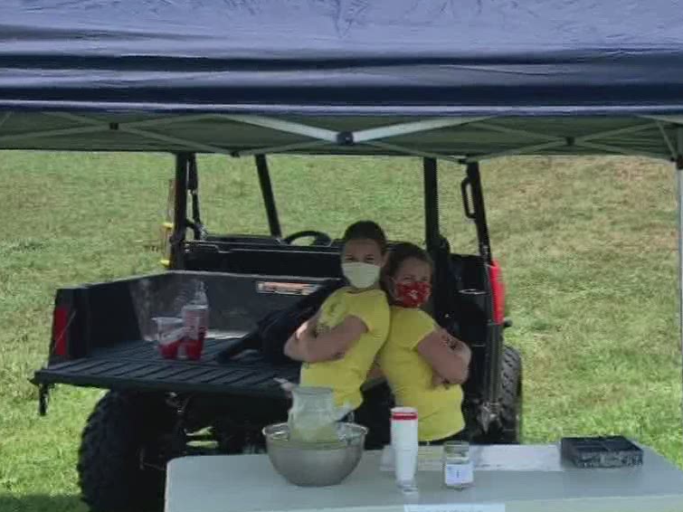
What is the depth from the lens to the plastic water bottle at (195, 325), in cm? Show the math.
Edge pixels: (194, 282), (194, 360)
Real size parallel to the image plane ≈ 34.5 cm
Apparent size = 360 - 282 = 78 px
Focal length ≈ 1170 px
Distance from the camera = focal length × real size / apparent size = 1170 × 34.5 / 78 = 517.5 cm
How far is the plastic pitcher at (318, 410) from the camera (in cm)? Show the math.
Edge pixels: (289, 410), (348, 410)
Real size parallel to the image plane ≈ 16.5 cm
Apparent size = 348 - 289 = 59 px
Distance from the camera = focal length × real size / apparent size = 1170 × 16.5 / 59 = 327.2 cm
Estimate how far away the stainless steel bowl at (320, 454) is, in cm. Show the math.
Edge pixels: (266, 453), (364, 451)
Real size parallel to the image plane ≈ 27.4 cm
Apparent size = √((364 - 266)² + (453 - 451)²) = 98 px
Distance from the camera = focal length × real size / apparent size = 1170 × 27.4 / 98 = 327.1 cm
